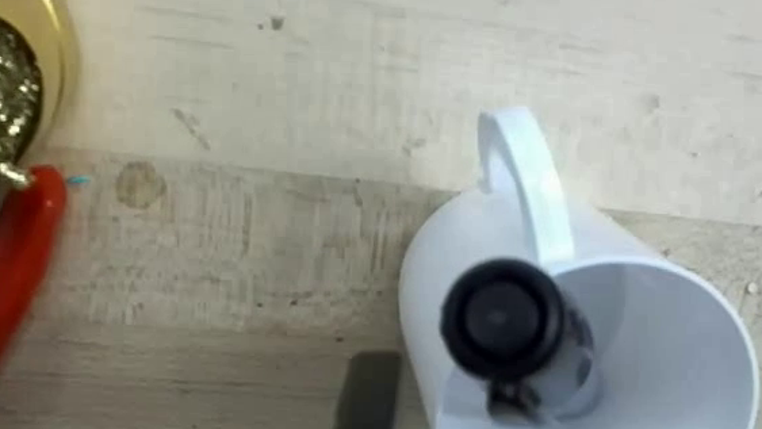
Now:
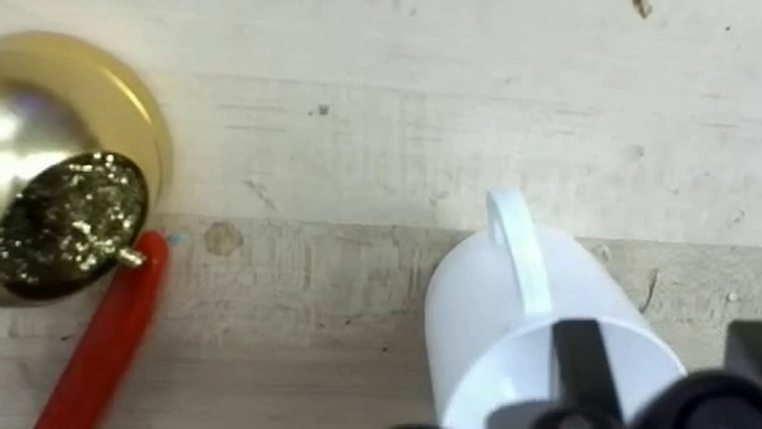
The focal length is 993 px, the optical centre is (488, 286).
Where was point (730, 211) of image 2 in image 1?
[755, 182]
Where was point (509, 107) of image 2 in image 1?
[505, 36]
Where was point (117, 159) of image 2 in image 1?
[1, 30]
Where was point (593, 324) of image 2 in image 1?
moved
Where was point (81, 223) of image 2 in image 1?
out of view
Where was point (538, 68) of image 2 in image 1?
out of view
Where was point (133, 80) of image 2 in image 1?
out of view
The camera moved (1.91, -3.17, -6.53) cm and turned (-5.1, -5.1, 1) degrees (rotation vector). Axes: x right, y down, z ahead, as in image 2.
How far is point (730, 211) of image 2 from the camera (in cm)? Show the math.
Match in image 1: (755, 182)
Lens distortion: small
With the camera's turn undone = (755, 182) rotated by (5.1, 5.1, -1) degrees = (854, 81)
Parallax in y = 81 - 211 = -130 px
Pixels from centre = 81 - 286 = -205 px
Depth = (focal length · move down - pixels from centre · move ahead) / parallax = (993 · (-3.17) - (-205) · (-6.53)) / (-130) = (-3147.81 - 1338.65) / (-130) = -4486.46 / (-130) = 34.5 cm
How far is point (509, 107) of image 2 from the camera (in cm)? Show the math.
Match in image 1: (505, 36)
Lens distortion: small
With the camera's turn undone = (505, 36) rotated by (5.1, 5.1, -1) degrees = (590, -63)
Parallax in y = -63 - 107 = -170 px
Pixels from centre = -63 - 286 = -349 px
Depth = (focal length · move down - pixels from centre · move ahead) / parallax = (993 · (-3.17) - (-349) · (-6.53)) / (-170) = (-3147.81 - 2278.97) / (-170) = -5426.78 / (-170) = 31.9 cm
